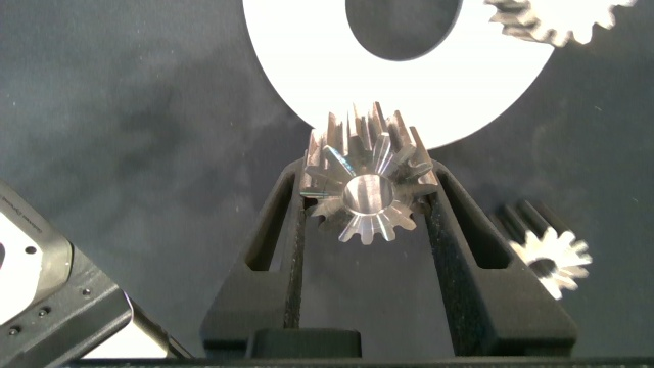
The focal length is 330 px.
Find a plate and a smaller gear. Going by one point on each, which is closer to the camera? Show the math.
Plate: at (306, 83), depth ≈ 15.6 cm
Smaller gear: at (364, 186), depth ≈ 10.2 cm
Compare the depths: 10.2 < 15.6
Closer to the camera: smaller gear
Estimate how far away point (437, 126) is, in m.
0.163
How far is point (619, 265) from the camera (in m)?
0.202
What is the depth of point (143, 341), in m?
0.306
